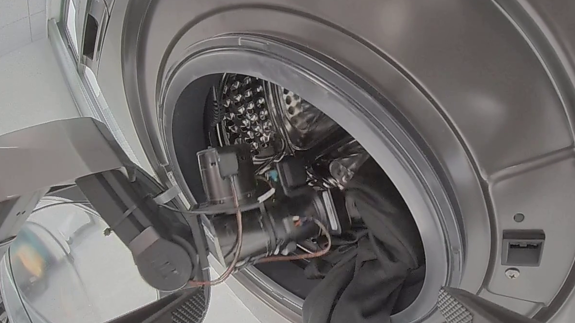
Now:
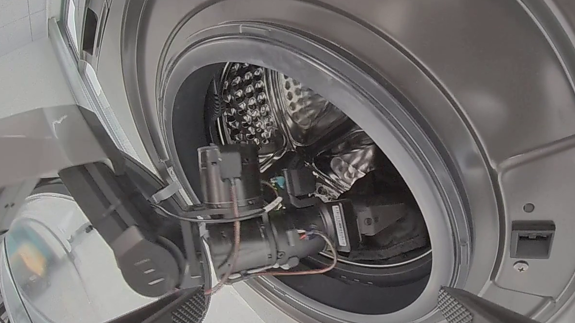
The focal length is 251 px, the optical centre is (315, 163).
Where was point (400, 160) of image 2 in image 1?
[393, 170]
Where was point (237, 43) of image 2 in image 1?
[236, 54]
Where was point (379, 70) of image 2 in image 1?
[372, 83]
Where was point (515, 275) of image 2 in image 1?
[507, 281]
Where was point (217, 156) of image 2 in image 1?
[215, 157]
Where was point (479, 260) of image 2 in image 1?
[471, 267]
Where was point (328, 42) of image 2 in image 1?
[324, 56]
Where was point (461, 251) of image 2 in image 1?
[454, 258]
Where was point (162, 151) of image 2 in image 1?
[161, 156]
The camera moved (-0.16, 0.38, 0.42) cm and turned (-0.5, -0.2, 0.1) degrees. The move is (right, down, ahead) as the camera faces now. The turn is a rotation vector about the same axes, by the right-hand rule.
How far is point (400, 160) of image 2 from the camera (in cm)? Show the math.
Same point in image 1: (393, 170)
Lens distortion: small
With the camera's turn undone = (393, 170) rotated by (0.5, 0.2, -0.1) degrees = (394, 168)
Parallax in y = 168 - 160 = 8 px, too small to triangulate
Depth by eye ~ 11.7 cm
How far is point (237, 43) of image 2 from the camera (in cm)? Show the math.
Same point in image 1: (236, 54)
Lens distortion: too large to triangulate
Depth by eye ~ 13.0 cm
